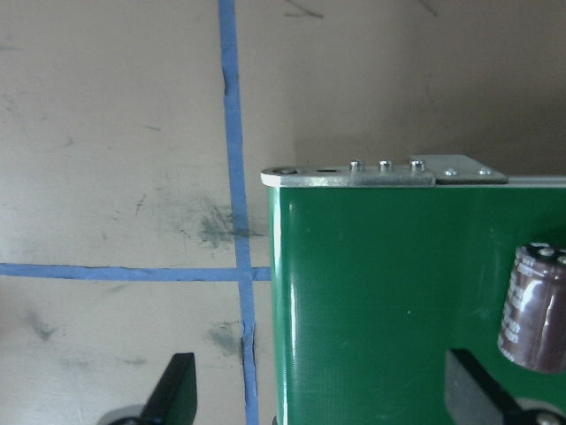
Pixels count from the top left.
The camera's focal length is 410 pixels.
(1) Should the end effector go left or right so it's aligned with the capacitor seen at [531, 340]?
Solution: Right, judging by the image.
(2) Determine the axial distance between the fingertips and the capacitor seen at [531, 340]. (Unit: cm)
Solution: Roughly 2.7 cm ahead of the tips.
